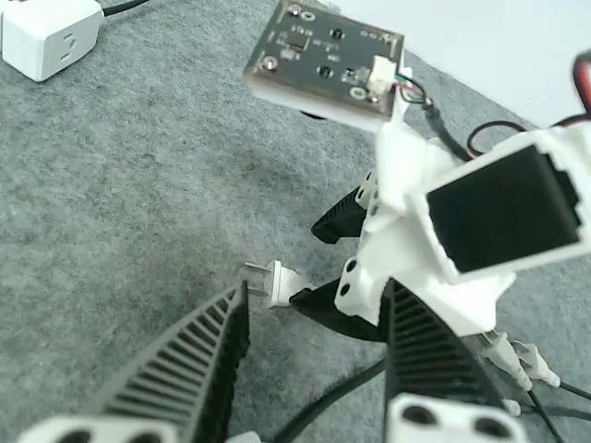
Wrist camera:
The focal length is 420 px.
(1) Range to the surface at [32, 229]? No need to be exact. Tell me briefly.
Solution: Approximately 162 millimetres.
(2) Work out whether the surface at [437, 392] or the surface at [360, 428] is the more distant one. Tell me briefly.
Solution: That's the surface at [360, 428].
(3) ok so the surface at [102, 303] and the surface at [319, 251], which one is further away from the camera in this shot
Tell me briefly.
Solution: I'd go with the surface at [319, 251].
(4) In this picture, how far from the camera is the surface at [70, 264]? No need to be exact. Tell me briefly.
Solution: I'd estimate 165 millimetres.
